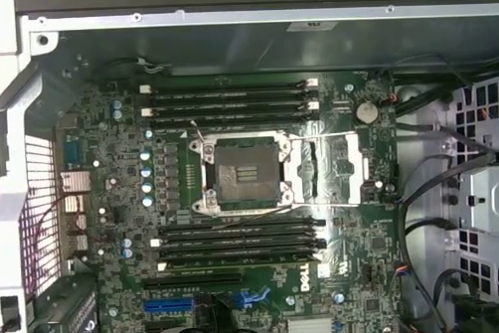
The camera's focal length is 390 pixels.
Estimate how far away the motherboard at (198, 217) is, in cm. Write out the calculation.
True size ≈ 30.0 cm
Endpoints: (67, 220), (395, 214)
Size in the image = √((395 − 67)² + (220 − 214)²) = 328 px
Distance = focal length × true size ÷ size in the image = 390 × 30.0 ÷ 328 = 35.7 cm
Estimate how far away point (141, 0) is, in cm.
20.5
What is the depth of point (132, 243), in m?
0.358
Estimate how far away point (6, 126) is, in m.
0.220
